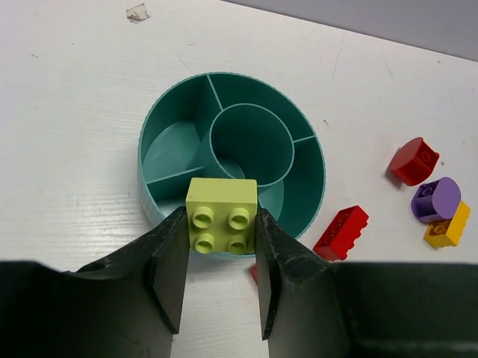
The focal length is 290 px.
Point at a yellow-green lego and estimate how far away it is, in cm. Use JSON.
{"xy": [221, 205], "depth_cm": 13.3}
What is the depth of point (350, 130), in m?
0.40
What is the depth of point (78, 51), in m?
0.30
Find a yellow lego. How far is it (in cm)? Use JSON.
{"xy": [442, 234], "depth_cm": 36.0}
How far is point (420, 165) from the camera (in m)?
0.36
